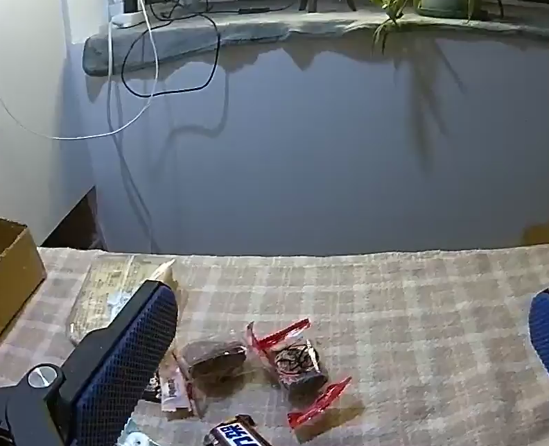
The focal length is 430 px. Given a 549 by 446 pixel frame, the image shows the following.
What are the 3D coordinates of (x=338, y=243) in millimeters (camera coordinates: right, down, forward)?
(136, 43, 905)

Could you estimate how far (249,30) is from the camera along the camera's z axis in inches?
27.31

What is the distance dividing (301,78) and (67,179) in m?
0.520

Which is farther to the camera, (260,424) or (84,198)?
(84,198)

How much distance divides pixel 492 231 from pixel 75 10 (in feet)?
3.317

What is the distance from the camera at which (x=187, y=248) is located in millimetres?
974

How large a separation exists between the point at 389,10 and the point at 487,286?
46.8 cm

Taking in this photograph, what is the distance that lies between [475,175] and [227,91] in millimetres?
514

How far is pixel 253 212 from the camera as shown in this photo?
89.4 cm

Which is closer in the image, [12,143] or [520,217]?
[12,143]

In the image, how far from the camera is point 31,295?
1.359 feet

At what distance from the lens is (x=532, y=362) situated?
28.6 cm

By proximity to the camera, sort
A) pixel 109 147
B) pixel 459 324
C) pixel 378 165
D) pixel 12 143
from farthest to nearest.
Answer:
pixel 109 147, pixel 378 165, pixel 12 143, pixel 459 324

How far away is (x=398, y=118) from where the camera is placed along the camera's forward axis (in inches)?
29.32

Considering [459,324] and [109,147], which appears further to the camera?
[109,147]

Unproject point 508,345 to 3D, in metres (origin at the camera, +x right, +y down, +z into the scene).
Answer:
(0.188, 0.108, 0.307)

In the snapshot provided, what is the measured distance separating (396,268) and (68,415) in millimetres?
377

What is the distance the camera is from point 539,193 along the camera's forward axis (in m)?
0.778

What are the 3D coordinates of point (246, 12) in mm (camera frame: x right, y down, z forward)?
(-75, -456, 860)

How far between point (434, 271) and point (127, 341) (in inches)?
14.33

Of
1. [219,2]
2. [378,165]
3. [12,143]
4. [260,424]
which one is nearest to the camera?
[260,424]

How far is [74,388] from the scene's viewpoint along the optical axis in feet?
0.245

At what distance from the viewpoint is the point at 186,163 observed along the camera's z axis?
85.9 centimetres
